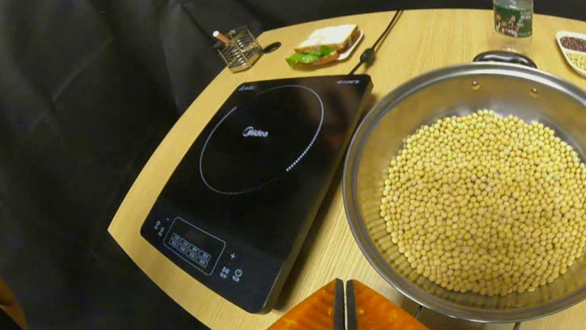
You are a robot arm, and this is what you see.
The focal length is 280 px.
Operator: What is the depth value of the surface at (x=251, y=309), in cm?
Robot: 20.8
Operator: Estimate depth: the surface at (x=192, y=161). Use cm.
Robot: 38.5
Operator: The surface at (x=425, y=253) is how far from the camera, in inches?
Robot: 7.5
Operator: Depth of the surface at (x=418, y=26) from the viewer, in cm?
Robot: 46.6
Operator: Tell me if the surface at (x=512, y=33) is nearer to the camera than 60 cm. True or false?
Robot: true
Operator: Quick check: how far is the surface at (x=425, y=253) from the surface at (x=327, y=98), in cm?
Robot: 23.7
